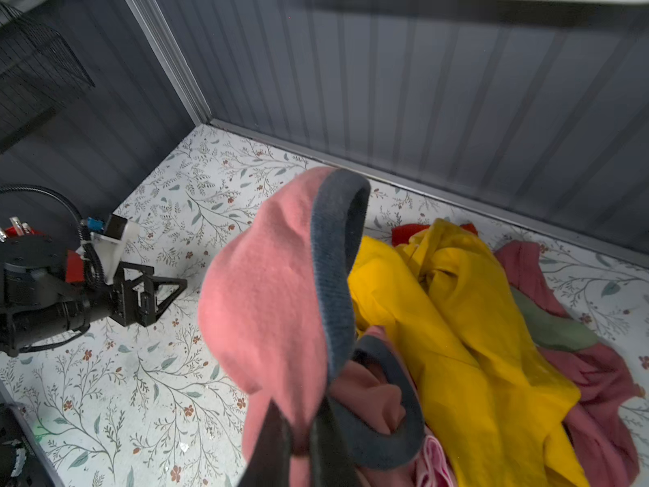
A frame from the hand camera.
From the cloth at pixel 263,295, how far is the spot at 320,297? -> about 0.7 in
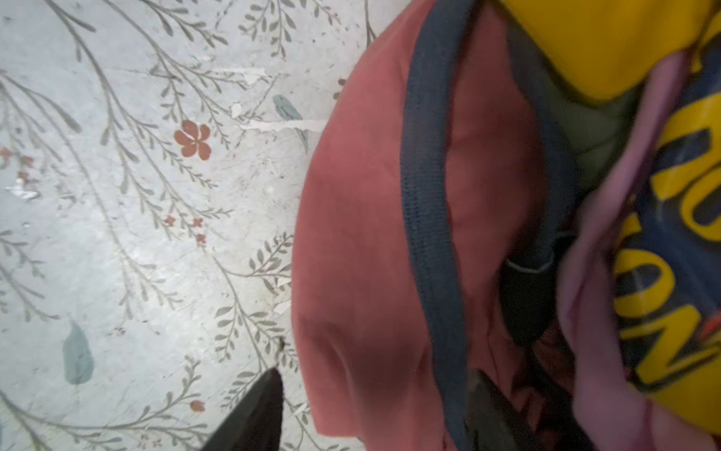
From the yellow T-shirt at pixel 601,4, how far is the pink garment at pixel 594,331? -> about 3.8 in
